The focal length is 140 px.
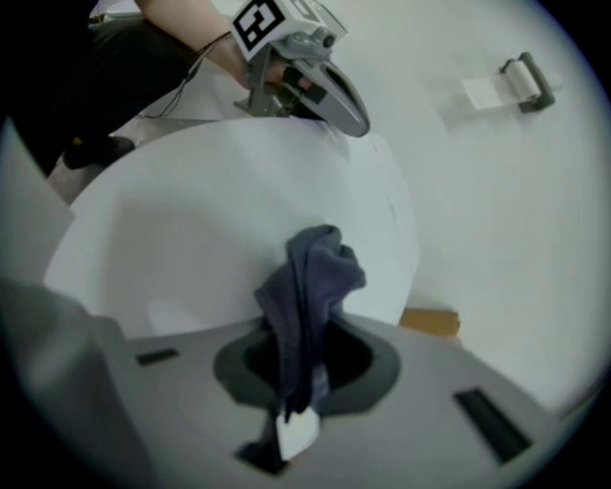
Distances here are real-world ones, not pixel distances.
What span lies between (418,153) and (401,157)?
65 mm

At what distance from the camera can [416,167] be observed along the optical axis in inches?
16.32

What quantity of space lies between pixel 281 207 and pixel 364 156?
207mm

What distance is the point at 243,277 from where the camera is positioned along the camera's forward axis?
9.6cm

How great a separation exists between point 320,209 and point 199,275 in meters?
0.12

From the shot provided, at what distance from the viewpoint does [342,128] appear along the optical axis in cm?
13.9

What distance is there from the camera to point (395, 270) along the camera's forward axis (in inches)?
10.29

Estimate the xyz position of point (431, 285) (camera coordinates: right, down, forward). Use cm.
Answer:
(55.2, 19.1, 51.6)

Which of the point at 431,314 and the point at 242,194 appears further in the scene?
the point at 431,314

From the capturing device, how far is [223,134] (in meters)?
0.09

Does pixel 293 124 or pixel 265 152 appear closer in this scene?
pixel 265 152

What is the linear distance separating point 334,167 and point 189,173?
0.15m

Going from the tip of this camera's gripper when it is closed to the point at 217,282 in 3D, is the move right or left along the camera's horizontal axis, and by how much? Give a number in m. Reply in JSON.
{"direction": "left", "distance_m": 0.052}

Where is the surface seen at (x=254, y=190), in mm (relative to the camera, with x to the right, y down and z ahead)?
(-41, -40, 105)

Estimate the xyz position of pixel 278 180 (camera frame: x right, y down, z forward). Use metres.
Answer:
(-0.025, -0.053, 0.119)

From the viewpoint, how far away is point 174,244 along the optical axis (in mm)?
70

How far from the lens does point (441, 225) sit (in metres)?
0.42

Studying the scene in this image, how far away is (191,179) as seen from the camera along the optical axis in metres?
0.08

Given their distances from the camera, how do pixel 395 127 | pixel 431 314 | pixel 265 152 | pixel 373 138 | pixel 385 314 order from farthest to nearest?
1. pixel 431 314
2. pixel 395 127
3. pixel 373 138
4. pixel 385 314
5. pixel 265 152

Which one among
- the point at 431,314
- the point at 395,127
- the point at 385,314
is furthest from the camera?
the point at 431,314

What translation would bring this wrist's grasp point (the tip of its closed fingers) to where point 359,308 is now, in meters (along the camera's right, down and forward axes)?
(0.075, 0.033, 0.068)

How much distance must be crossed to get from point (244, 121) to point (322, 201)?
10.8 cm

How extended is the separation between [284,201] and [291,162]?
0.138 ft

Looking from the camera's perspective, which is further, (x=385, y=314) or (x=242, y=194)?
(x=385, y=314)

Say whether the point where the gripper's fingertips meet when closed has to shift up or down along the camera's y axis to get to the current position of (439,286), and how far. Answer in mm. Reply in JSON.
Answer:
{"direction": "down", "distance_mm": 139}

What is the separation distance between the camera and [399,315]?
0.27 metres

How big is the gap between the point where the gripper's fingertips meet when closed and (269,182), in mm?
106
